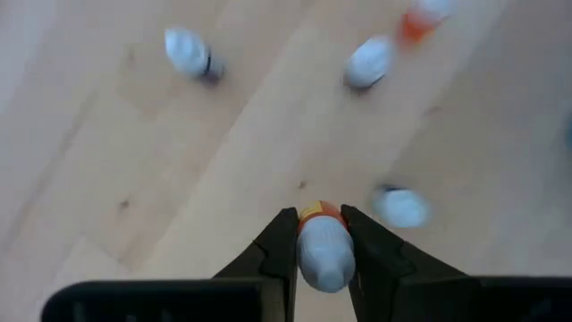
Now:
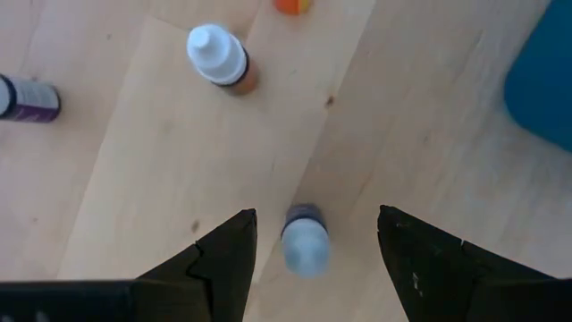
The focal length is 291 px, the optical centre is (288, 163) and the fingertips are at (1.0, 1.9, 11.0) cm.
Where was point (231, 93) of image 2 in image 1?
[353, 89]
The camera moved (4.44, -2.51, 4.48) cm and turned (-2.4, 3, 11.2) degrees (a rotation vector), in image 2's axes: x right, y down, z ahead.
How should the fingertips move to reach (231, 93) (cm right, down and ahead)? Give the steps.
In image 1: (353, 89)
Lens distortion: small
Corrected for the turn = (353, 89) rotated by (2.4, -3, -11.2) degrees = (321, 67)
Parallax in x = 321 - 231 = 90 px
Pixels from centre = 321 - 288 = 33 px
Depth = (focal length · move right - pixels from centre · move ahead) / parallax = (291 · 4.44 - 33 · 4.48) / 90 = (1292.04 - 147.84) / 90 = 1144.2 / 90 = 12.7 cm
Right of the camera = (x - centre x) · depth / focal length = (231 - 288) · 12.7 / 291 = -2.5 cm
Down from the camera = (y - centre y) · depth / focal length = (93 - 163) · 12.7 / 291 = -3.1 cm
Offset = (right, down, depth) - fingertips = (-2.5, -3.1, 12.7) - (1.0, 1.9, 11.0) = (-3.5, -5.0, 1.7) cm
Is that point where the fingertips would close? no
